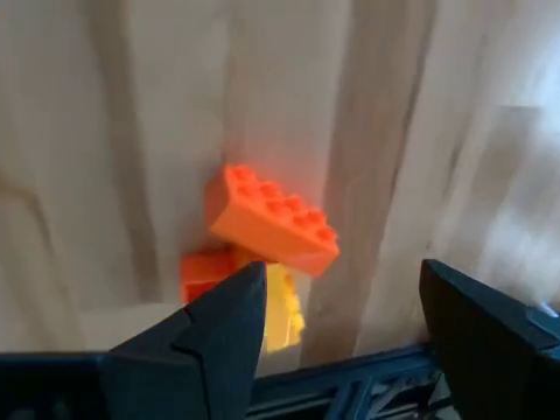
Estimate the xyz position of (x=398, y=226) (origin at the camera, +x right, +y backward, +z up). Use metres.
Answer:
(0.074, -0.230, -0.011)

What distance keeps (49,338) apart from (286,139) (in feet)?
0.545

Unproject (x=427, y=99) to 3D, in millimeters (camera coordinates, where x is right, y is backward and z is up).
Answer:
(76, -187, 56)

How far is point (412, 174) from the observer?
0.211m

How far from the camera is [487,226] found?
251mm

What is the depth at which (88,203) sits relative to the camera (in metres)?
0.176

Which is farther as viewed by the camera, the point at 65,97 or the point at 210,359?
the point at 65,97

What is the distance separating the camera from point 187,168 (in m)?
0.178

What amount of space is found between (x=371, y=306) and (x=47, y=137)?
216mm

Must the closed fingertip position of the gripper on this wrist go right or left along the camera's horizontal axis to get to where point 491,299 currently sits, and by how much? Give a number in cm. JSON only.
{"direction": "right", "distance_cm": 2.5}

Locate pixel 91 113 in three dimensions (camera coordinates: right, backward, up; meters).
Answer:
(-0.074, -0.156, 0.038)

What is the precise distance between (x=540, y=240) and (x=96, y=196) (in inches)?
11.96

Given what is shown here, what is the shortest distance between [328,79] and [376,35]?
2.8 centimetres

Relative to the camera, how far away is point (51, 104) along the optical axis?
15.1 centimetres

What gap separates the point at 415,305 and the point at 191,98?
0.716ft

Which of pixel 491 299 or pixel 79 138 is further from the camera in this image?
pixel 79 138

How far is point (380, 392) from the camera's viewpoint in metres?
0.280

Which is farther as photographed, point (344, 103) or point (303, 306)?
point (303, 306)

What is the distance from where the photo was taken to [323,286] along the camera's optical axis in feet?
0.796

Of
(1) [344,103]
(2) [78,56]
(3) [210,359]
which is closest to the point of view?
(3) [210,359]

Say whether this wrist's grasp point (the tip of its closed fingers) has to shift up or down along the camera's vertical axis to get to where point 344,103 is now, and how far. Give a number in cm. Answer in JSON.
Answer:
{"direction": "up", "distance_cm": 7.0}

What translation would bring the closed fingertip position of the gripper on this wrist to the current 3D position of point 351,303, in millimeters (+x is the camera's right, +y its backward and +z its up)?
(30, -151, -46)

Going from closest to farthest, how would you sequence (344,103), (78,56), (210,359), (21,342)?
(210,359)
(78,56)
(344,103)
(21,342)

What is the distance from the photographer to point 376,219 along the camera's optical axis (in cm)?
22.3

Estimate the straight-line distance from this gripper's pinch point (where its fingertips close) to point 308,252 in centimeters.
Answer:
6.9

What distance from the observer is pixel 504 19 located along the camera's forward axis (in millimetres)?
173
